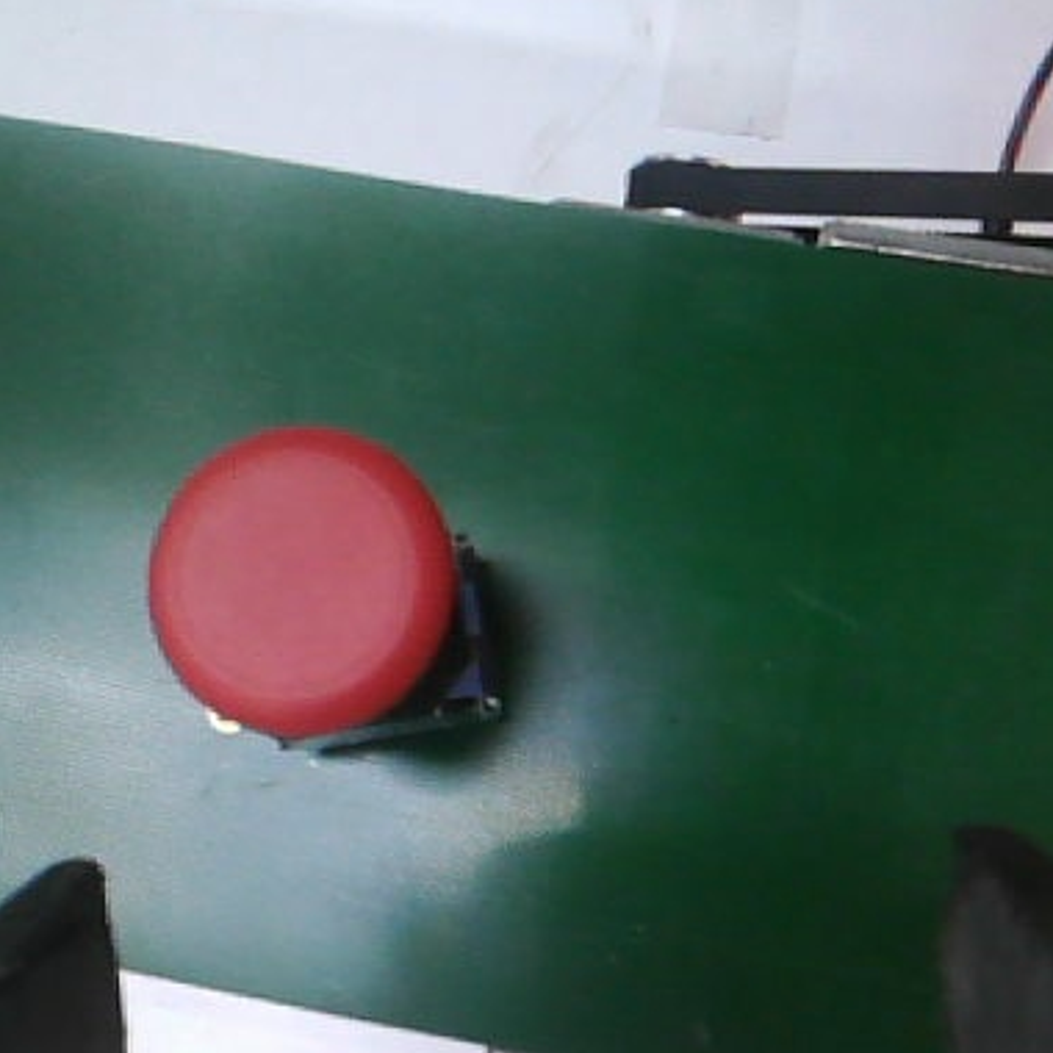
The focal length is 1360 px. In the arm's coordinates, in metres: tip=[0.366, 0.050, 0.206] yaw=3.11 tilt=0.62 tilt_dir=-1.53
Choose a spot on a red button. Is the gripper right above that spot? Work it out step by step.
Red button: pixel (300, 558)
Going straight down, the gripper lands at: (582, 951)
Gap right in the picture ≈ -0.032 m
Gap up in the picture ≈ 0.047 m
Picture right, in the arm's axes = (cos(yaw), sin(yaw)) = (cos(3.11), sin(3.11)) = (-1.000, 0.032)
Picture up, in the arm's axes = (-sin(yaw), cos(yaw)) = (-0.032, -1.000)
Move = gap right × picture right + gap up × picture up = -0.032 × (-1.000, 0.032) + 0.047 × (-0.032, -1.000) = (0.030, -0.048) m
Goal = tip + move = (0.366, 0.050) + (0.030, -0.048) = (0.396, 0.002) m
Length of the move = √(0.030² + (-0.048)²) = 0.057 m
Lined up (within 0.02 m)? 0.057 ≥ 0.02, so no
